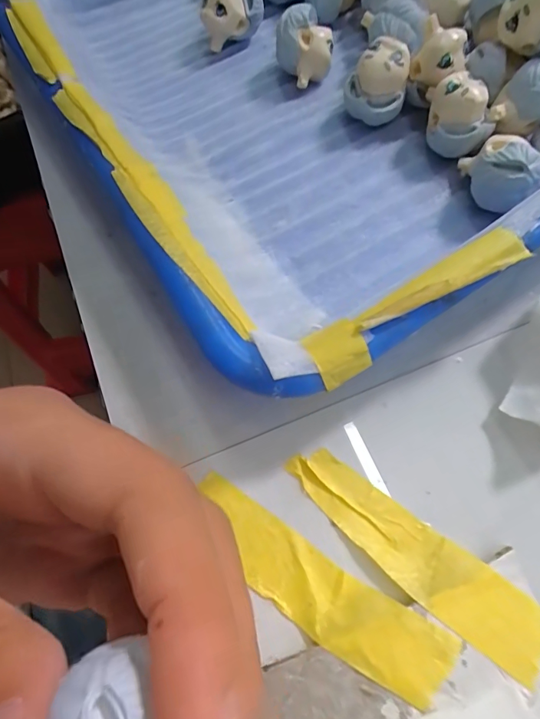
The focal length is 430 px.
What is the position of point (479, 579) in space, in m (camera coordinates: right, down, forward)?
(0.059, 0.062, 0.121)

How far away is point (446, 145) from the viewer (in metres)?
0.166

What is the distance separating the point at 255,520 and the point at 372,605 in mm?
40

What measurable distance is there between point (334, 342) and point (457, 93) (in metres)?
0.110

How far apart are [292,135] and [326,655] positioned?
7.37 inches

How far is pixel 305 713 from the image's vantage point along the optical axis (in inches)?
4.41

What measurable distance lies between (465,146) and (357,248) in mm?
58

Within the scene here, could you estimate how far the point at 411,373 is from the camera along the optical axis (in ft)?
0.484

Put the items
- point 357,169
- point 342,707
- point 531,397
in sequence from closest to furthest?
point 342,707, point 531,397, point 357,169

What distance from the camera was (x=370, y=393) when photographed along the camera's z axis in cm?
14.5

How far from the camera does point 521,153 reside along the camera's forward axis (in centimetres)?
14.5

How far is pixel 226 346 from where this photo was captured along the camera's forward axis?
0.122 meters

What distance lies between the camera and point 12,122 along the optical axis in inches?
17.27

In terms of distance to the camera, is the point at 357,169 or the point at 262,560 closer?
the point at 262,560

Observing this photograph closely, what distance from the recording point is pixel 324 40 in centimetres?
17.9

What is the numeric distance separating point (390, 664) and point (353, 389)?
78 mm

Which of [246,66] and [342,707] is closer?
[342,707]

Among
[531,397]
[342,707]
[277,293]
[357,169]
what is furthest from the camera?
[357,169]

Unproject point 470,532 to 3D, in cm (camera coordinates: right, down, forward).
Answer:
(5.9, 5.1, 12.8)

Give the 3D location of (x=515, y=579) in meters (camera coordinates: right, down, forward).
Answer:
(0.069, 0.062, 0.121)

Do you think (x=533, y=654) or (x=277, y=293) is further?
(x=277, y=293)

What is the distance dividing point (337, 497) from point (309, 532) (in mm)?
14

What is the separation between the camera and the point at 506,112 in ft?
0.528
